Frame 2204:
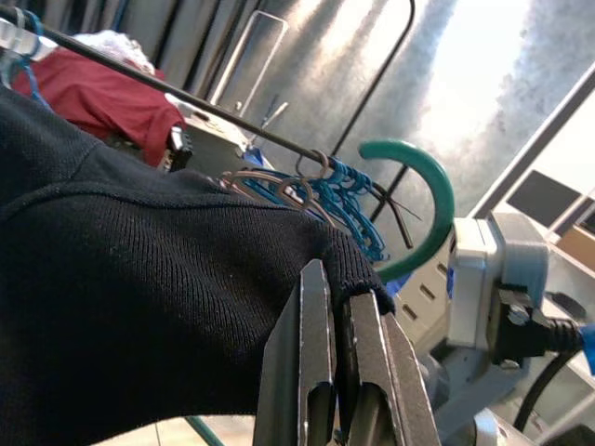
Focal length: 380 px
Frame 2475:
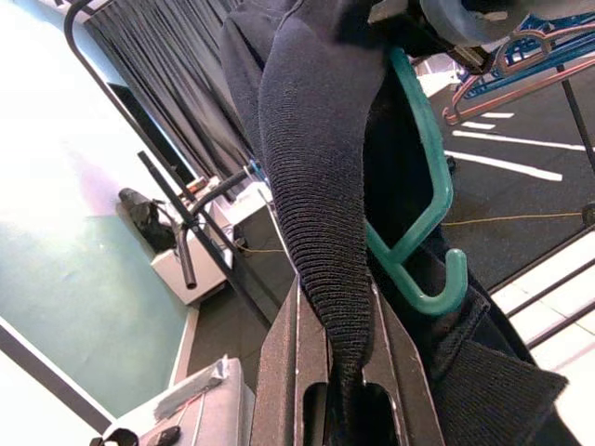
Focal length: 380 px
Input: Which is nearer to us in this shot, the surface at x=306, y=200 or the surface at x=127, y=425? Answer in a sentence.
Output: Of the two, the surface at x=306, y=200 and the surface at x=127, y=425, the one nearest the camera is the surface at x=306, y=200.
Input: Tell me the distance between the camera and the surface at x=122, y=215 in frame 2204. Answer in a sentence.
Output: Along the camera's viewing axis, the surface at x=122, y=215 in frame 2204 is 11.7cm out.
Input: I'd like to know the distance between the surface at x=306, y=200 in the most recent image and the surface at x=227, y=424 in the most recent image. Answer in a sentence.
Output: The real-world distance between the surface at x=306, y=200 in the most recent image and the surface at x=227, y=424 in the most recent image is approximately 100.6cm.
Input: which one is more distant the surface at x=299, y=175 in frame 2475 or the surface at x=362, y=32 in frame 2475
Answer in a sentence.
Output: Of the surface at x=299, y=175 in frame 2475 and the surface at x=362, y=32 in frame 2475, the more remote from the camera is the surface at x=362, y=32 in frame 2475.
